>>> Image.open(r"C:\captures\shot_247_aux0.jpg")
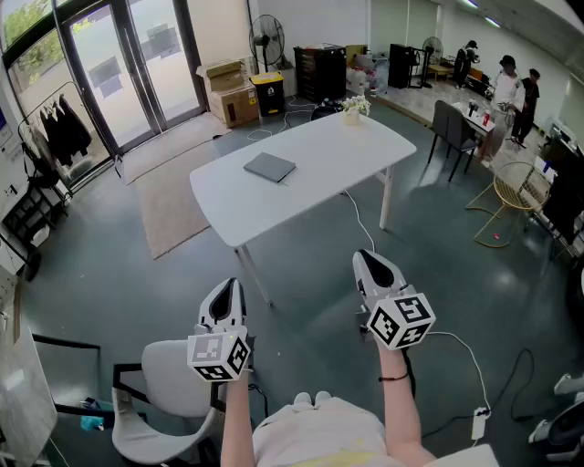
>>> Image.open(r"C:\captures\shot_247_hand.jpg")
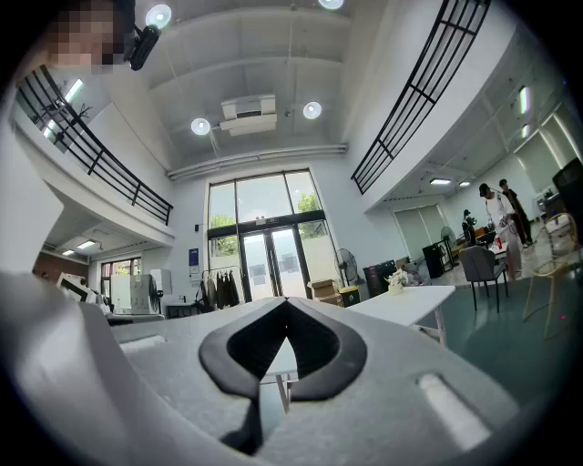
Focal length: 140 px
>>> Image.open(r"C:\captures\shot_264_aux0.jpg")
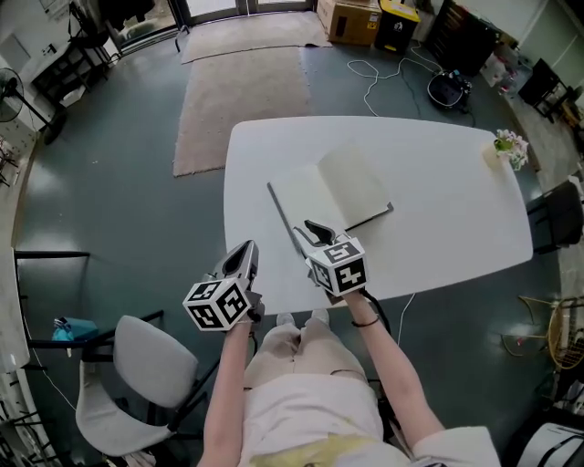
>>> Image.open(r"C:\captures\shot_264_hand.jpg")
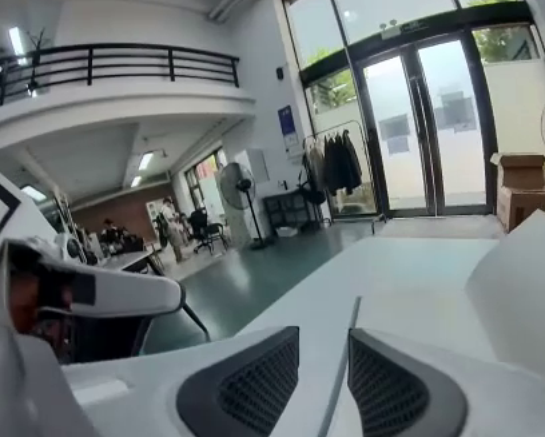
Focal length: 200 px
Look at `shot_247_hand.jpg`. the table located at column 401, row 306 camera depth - 0.6 meters
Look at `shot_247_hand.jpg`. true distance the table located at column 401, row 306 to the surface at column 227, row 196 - 4.6 meters
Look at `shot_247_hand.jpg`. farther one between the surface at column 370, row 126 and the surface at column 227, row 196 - the surface at column 227, row 196
